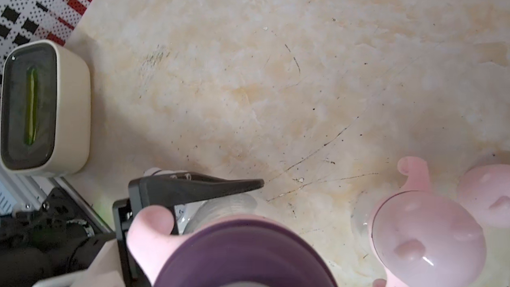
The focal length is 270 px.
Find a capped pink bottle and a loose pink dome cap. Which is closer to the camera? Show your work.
Capped pink bottle: at (427, 243), depth ~ 17.5 cm
Loose pink dome cap: at (500, 195), depth ~ 28.1 cm
Depths: 17.5 < 28.1
Closer: capped pink bottle
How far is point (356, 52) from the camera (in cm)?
38.1
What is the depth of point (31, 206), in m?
0.498
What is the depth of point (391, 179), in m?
0.351
